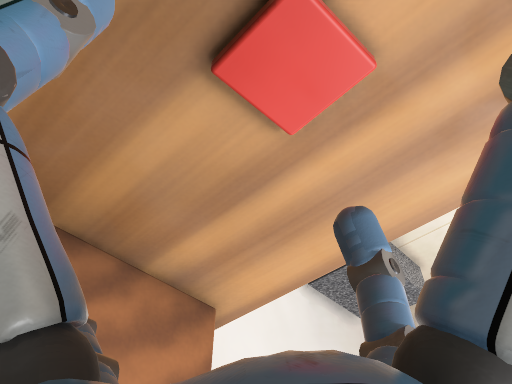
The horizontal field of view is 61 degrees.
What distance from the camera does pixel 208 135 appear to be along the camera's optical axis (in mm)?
187

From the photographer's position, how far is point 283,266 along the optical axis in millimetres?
253

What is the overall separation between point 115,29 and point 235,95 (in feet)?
0.164

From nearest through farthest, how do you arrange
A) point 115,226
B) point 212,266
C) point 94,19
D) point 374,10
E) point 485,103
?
1. point 94,19
2. point 374,10
3. point 485,103
4. point 115,226
5. point 212,266

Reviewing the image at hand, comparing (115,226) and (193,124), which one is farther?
(115,226)

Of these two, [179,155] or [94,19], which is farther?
[179,155]

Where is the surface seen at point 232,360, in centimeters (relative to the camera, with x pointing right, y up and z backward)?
(-5.8, -41.6, -106.5)

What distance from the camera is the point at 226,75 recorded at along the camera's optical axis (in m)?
0.158

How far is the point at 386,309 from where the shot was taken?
12.4 centimetres

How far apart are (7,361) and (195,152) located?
155 millimetres

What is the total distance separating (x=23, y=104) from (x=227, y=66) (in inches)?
3.45

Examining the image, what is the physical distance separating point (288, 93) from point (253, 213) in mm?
77

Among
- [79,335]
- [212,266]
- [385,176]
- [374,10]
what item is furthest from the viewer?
[212,266]

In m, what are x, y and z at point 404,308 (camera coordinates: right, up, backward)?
(0.043, -0.034, -0.126)

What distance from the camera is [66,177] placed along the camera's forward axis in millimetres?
204

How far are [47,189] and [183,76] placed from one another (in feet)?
0.313

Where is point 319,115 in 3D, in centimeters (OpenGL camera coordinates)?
(2.6, 3.2, -17.9)

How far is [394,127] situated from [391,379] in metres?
0.162

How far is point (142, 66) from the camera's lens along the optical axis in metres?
0.164

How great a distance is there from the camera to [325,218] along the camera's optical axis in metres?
0.224

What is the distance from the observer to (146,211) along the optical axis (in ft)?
0.723

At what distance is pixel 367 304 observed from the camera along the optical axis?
0.129 m

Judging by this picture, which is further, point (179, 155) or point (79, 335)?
point (179, 155)
